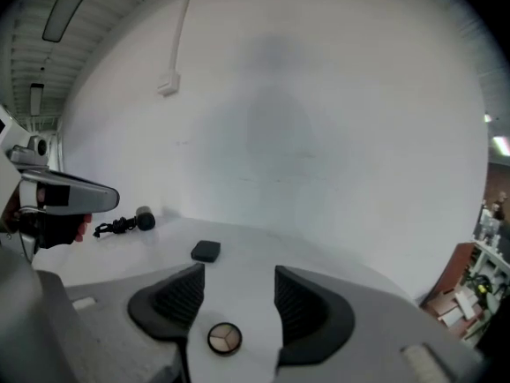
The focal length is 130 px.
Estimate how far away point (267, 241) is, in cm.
40.6
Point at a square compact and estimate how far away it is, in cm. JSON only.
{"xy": [205, 251], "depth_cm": 32.2}
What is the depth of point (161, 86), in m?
0.39
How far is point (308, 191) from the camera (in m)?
0.40
